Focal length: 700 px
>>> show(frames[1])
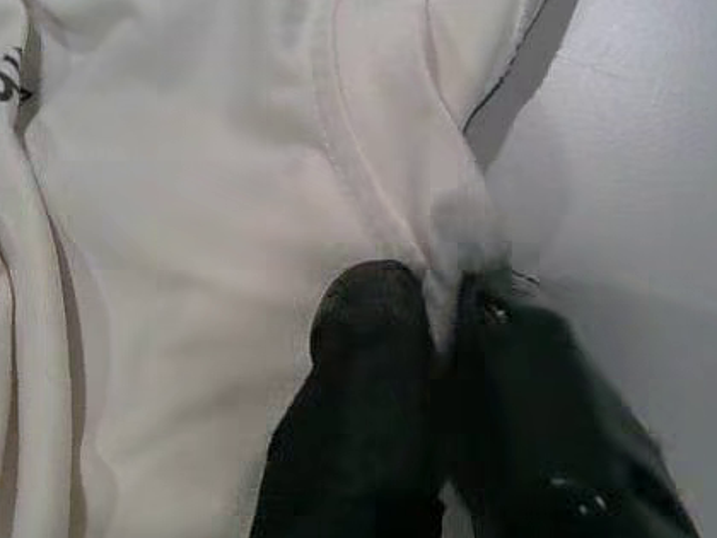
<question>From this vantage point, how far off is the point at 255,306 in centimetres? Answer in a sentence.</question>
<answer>I'd estimate 11.2 centimetres.</answer>
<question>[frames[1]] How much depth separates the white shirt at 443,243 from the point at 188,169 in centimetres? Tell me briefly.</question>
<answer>Close to 2.9 centimetres.</answer>
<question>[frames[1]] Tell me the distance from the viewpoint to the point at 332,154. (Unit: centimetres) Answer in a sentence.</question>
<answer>It's roughly 11.3 centimetres from the lens.</answer>
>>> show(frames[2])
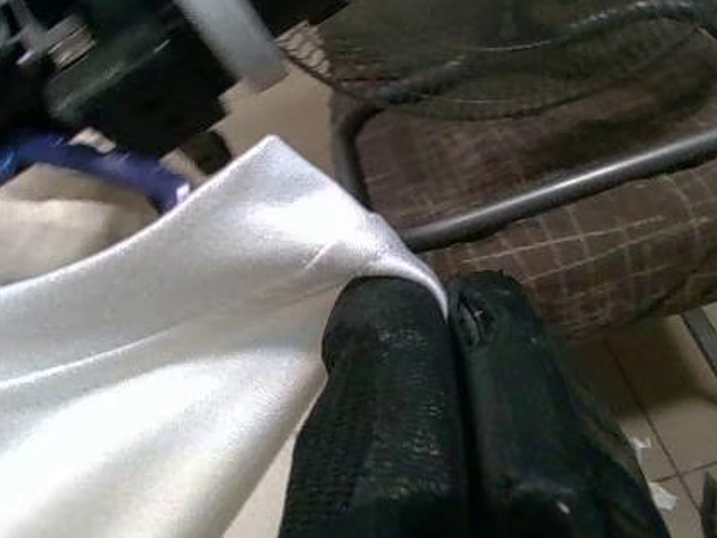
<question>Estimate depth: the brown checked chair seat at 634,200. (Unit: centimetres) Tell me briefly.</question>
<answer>Estimated at 59.9 centimetres.</answer>
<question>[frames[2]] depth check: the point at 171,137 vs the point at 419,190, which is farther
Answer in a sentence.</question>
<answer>The point at 419,190 is farther.</answer>
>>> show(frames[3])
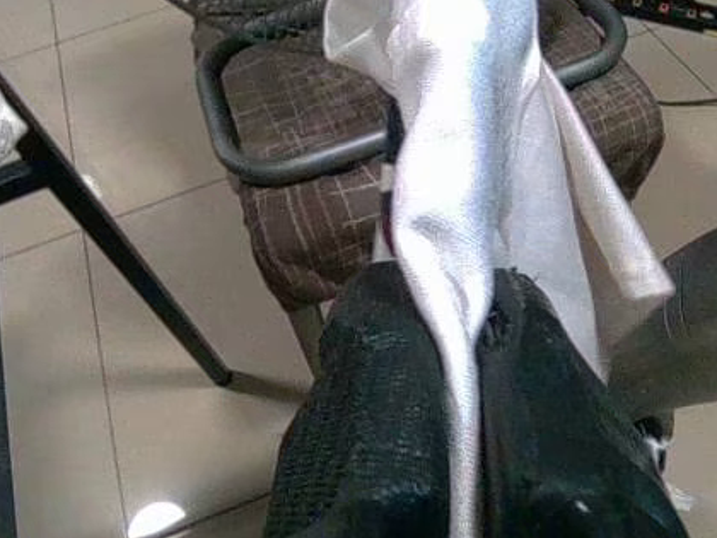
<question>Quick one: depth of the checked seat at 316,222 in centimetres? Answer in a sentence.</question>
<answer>The depth is 63.3 centimetres.</answer>
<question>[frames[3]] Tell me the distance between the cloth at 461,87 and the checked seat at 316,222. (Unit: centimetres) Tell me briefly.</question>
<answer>Estimated: 55.4 centimetres.</answer>
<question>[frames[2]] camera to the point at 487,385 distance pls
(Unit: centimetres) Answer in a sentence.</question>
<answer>It's about 6.8 centimetres away.</answer>
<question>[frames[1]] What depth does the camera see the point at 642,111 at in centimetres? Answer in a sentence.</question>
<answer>That's 10.7 centimetres.</answer>
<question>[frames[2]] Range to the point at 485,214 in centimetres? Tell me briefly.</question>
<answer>Approximately 61.4 centimetres.</answer>
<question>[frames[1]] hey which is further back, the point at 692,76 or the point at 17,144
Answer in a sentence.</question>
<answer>The point at 17,144 is deeper.</answer>
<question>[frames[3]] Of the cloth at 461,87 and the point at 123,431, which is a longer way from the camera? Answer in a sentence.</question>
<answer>I think the point at 123,431.</answer>
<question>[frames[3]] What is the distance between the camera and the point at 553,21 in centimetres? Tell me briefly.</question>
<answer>Estimated at 72.5 centimetres.</answer>
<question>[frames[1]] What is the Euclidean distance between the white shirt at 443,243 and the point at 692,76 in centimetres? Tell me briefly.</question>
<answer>Somewhere around 4.9 centimetres.</answer>
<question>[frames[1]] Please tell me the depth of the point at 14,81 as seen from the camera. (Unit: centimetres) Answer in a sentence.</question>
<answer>It's about 17.4 centimetres away.</answer>
